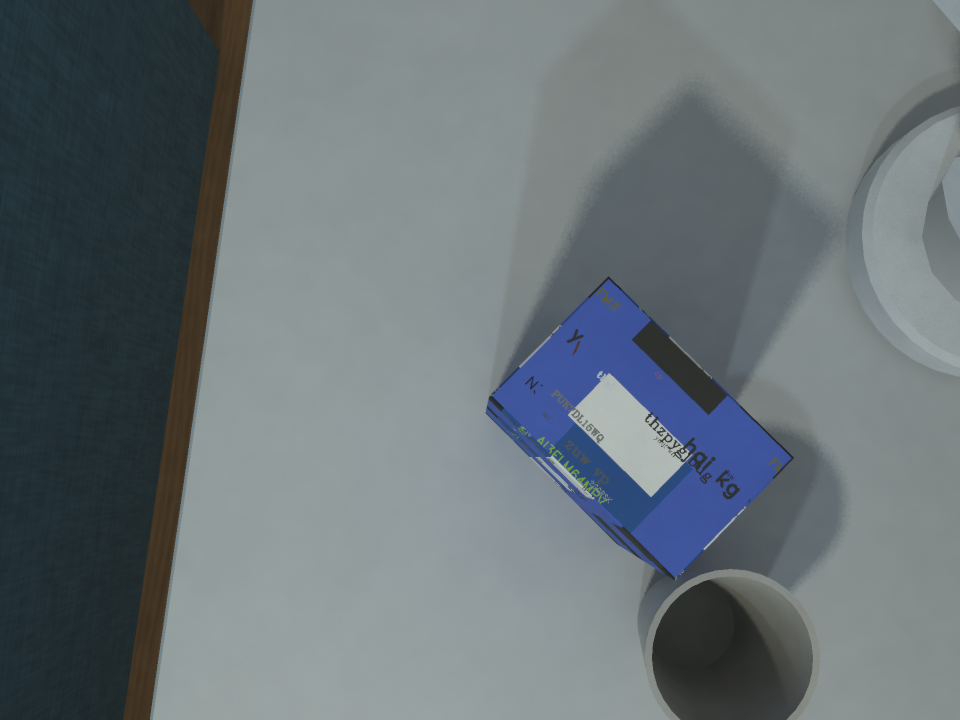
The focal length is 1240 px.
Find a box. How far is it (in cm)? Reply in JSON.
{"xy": [636, 431], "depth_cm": 45.2}
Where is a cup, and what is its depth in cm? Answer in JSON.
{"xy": [727, 647], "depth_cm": 62.5}
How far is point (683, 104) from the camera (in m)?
0.651
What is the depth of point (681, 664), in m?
0.624
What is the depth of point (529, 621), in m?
0.630
